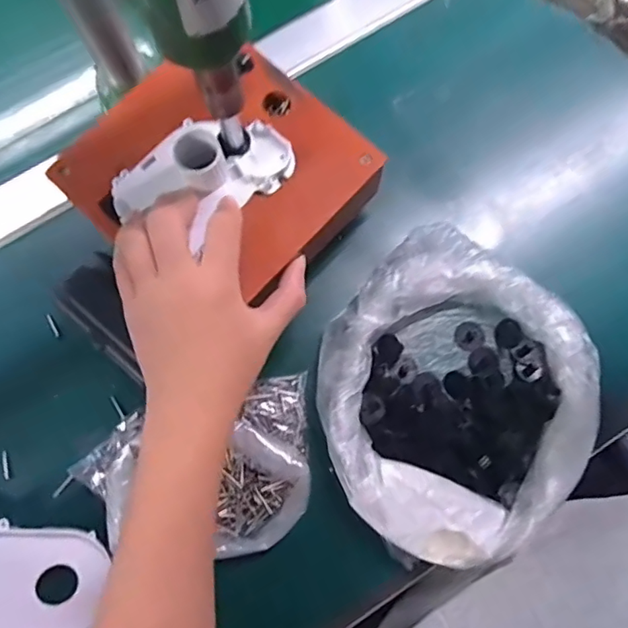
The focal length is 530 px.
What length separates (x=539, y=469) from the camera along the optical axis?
0.336 meters

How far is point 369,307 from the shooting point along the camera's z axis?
1.141 feet

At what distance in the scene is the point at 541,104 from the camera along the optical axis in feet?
1.279

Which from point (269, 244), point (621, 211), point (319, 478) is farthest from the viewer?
point (621, 211)

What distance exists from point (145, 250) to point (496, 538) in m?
0.258

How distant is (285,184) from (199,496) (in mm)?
186

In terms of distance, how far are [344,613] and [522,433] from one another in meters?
0.163

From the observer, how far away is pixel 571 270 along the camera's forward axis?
398 mm

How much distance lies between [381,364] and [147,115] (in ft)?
0.739

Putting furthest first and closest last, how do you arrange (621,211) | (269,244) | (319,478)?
(621,211) → (319,478) → (269,244)

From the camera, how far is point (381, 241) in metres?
0.396

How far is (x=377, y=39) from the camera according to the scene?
426 millimetres

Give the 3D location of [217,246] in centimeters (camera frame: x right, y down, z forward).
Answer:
(-5.3, -3.7, 29.2)

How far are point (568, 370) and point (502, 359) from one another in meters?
0.042

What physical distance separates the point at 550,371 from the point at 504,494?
0.088 metres

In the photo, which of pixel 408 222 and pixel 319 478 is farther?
pixel 408 222

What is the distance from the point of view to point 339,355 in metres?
0.346

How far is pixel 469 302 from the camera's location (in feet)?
1.235

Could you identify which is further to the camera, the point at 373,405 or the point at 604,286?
the point at 604,286

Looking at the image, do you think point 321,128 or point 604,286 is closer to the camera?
point 321,128

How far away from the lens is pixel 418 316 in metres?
0.374

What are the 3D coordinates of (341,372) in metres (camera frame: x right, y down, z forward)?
(0.018, 0.038, 0.341)

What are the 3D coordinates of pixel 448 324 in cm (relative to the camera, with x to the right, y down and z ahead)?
(9.5, 0.7, 37.3)
